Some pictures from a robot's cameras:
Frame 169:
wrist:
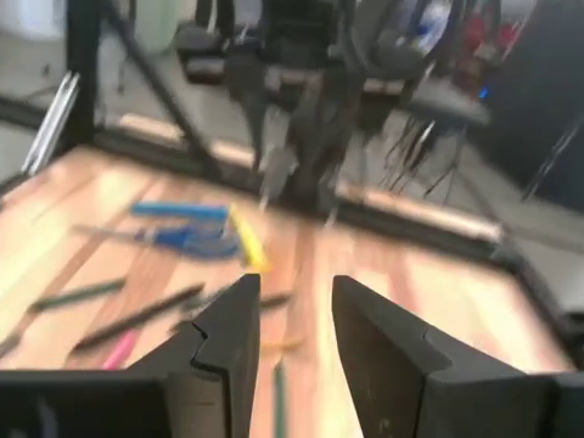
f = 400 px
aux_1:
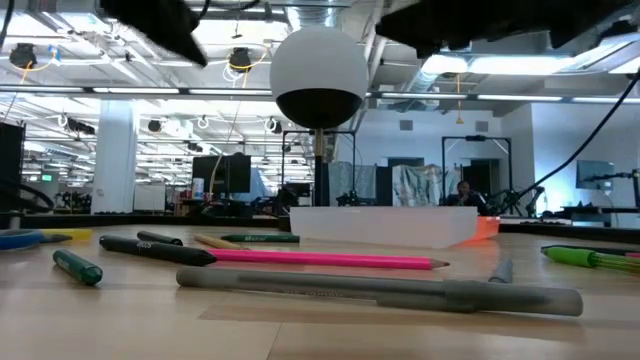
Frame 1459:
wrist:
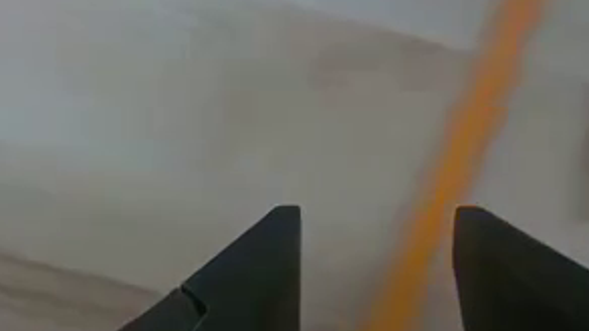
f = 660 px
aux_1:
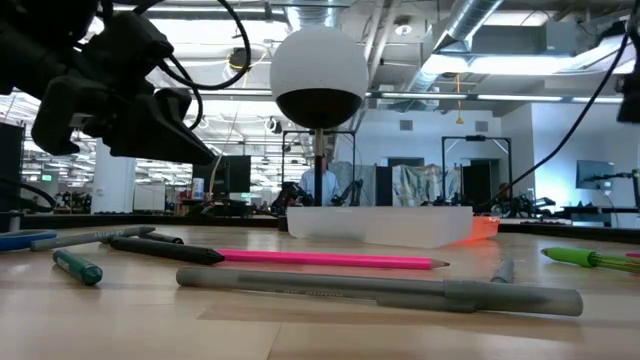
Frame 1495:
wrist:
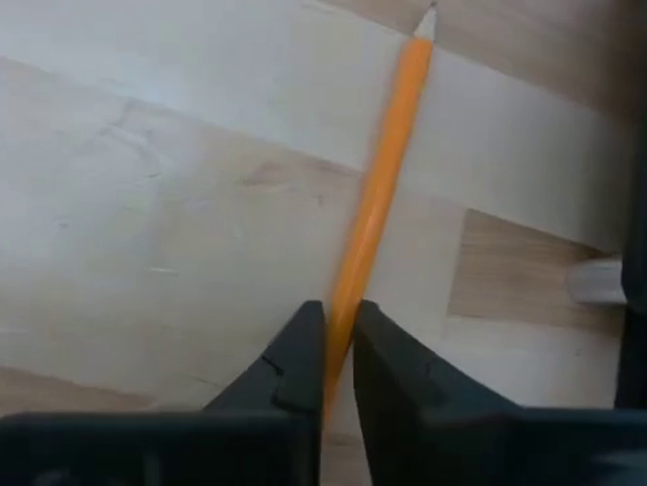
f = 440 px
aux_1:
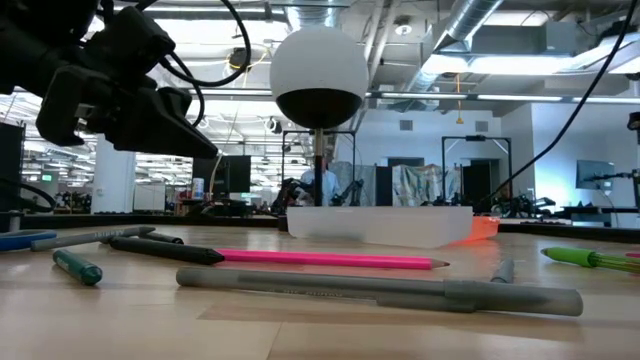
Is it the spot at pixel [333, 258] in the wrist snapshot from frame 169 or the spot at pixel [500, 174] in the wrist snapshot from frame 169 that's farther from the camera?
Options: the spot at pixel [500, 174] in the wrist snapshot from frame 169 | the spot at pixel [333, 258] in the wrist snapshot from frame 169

the spot at pixel [500, 174] in the wrist snapshot from frame 169

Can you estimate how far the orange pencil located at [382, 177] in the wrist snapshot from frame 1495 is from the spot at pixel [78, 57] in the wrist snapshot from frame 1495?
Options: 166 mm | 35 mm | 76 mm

76 mm

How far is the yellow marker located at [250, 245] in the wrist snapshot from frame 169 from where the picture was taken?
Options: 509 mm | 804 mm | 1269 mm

509 mm

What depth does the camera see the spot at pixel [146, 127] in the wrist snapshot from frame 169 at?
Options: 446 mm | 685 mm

685 mm

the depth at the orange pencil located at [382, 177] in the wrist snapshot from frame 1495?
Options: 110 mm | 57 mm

110 mm

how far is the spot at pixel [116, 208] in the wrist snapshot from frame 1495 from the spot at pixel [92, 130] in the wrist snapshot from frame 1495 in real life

18 mm.

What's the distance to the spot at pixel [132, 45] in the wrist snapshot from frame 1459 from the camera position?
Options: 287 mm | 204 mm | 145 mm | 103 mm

145 mm

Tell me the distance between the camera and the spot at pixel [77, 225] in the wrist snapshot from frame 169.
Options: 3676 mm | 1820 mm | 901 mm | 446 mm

446 mm

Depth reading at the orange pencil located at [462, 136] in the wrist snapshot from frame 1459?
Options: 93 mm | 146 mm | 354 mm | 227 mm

146 mm

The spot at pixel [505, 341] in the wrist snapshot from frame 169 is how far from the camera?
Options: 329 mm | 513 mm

513 mm

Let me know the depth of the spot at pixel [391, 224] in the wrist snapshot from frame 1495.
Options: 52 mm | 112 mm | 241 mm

112 mm

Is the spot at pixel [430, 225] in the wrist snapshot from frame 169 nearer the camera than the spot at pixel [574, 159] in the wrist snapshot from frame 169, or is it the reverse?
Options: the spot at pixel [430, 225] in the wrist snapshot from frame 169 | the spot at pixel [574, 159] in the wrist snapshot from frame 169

the spot at pixel [430, 225] in the wrist snapshot from frame 169

